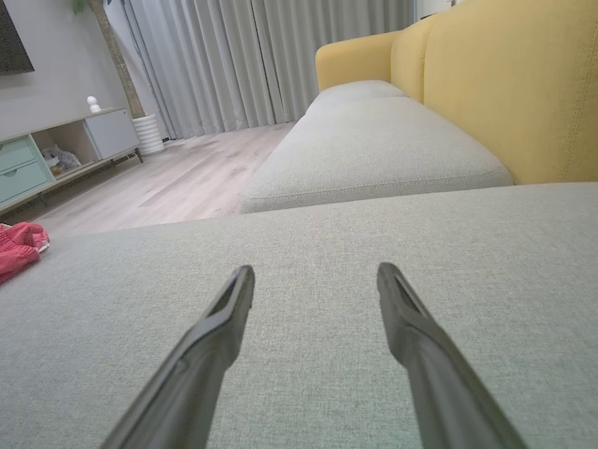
Find the distance between the point at (538, 153) and the camera. In m, please. 0.53 metres.
Along the viewing direction, how far away is the point at (349, 78), in m? 2.59 metres.
Calculate the distance from the point at (314, 262) to the point at (35, 50). In m, please. 3.22 metres.
distance from camera to the point at (314, 262), in m? 0.29 metres.
